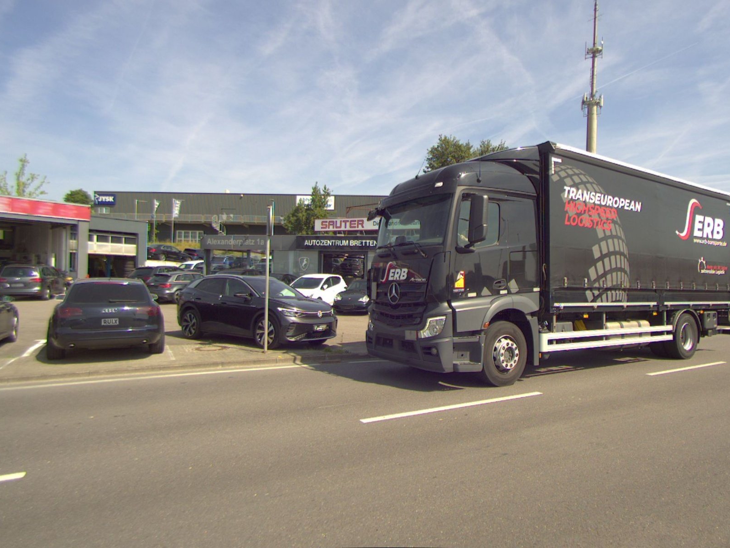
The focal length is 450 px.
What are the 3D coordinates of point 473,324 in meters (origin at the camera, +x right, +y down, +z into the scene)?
(1.67, 0.74, 6.74)

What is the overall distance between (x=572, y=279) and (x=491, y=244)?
2047 mm

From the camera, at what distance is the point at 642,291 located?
8.92 meters

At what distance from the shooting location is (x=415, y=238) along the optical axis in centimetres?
815

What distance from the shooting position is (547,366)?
840 centimetres

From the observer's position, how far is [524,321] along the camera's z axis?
23.7ft

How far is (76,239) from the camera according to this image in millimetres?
27512

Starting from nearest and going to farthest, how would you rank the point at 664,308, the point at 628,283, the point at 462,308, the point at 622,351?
the point at 462,308, the point at 628,283, the point at 664,308, the point at 622,351

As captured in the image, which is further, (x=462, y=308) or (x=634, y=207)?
(x=634, y=207)

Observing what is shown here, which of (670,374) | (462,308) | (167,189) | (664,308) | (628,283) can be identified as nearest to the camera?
(462,308)

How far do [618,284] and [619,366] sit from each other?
1514 millimetres

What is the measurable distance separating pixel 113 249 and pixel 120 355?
2852 cm

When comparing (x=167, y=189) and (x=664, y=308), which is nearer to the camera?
(x=664, y=308)

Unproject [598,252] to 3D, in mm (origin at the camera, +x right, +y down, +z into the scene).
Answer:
(4344, -377, 8041)

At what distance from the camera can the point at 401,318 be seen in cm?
813

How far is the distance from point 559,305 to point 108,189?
82.7 m

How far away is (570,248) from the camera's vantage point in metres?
7.79

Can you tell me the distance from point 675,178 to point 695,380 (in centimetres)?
475

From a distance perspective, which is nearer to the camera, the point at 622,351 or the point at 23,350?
the point at 23,350

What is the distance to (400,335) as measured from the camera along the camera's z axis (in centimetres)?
806

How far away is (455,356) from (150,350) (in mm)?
6127

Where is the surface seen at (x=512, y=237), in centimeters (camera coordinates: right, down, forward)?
(233, -55, 693)

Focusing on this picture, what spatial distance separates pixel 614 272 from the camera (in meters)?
8.35
